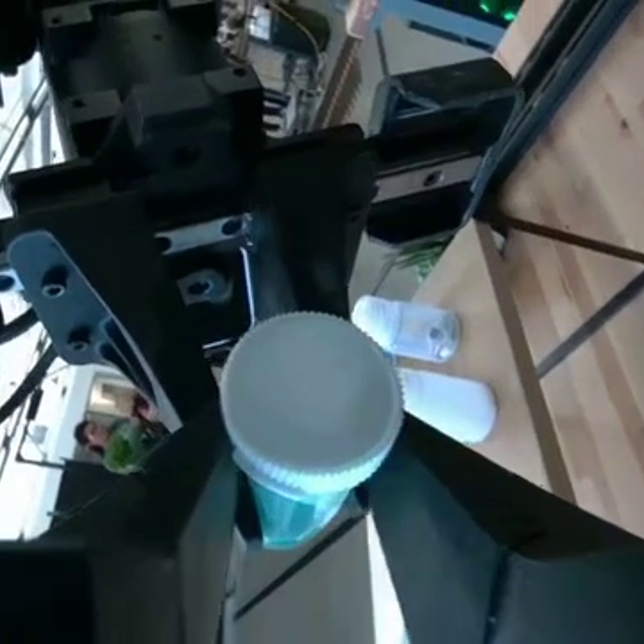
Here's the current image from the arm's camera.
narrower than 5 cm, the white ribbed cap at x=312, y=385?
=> Yes
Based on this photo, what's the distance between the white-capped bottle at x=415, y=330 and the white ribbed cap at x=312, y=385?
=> ~28 cm
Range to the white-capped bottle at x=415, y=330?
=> ~36 cm
